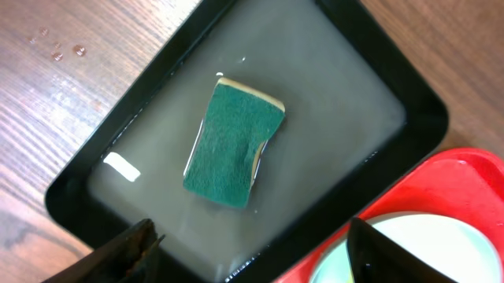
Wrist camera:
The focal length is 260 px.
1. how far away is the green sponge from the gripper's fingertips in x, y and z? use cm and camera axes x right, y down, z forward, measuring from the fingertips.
(-0.5, -5.2, 9.0)
